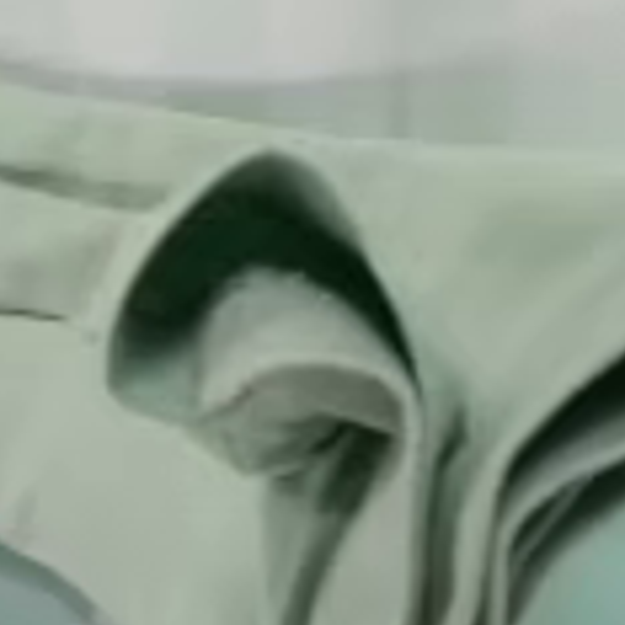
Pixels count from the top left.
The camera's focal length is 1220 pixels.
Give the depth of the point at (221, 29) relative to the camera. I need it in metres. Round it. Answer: 0.40 m
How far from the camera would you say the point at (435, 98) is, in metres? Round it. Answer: 0.36 m
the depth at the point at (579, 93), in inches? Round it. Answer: 13 in
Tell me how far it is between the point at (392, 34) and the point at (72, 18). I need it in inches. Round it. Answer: 5 in
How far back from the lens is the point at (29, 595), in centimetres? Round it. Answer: 39 cm
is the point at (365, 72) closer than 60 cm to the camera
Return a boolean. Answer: true
